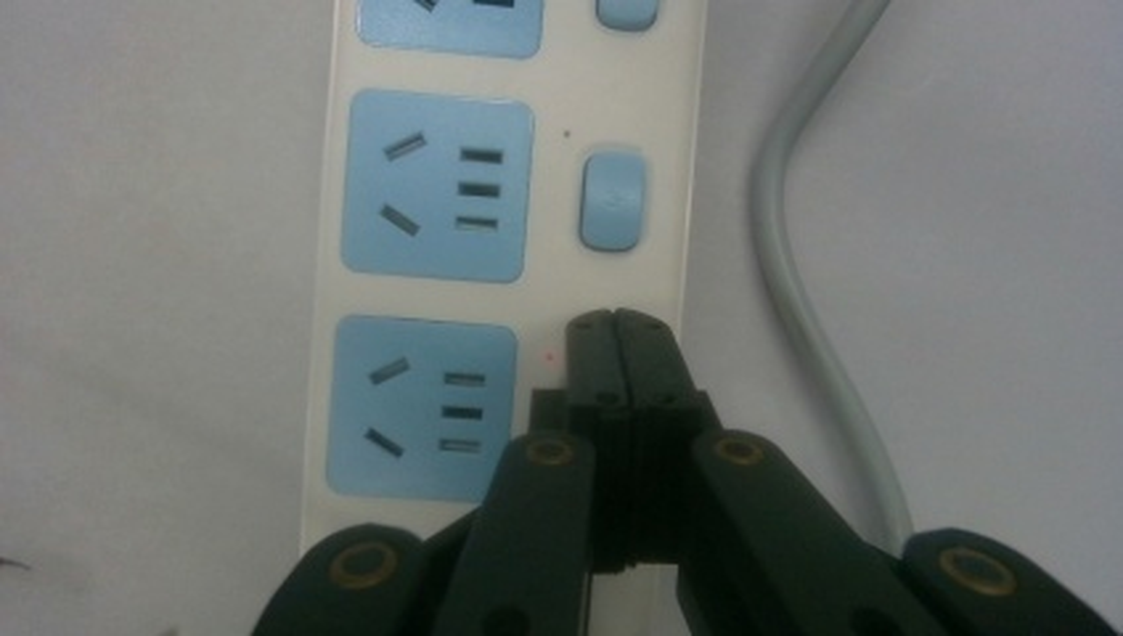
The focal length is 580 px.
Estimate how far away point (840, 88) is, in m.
0.142
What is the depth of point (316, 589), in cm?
5.3
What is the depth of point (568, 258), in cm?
11.0
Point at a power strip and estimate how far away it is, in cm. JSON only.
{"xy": [512, 109], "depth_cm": 10.8}
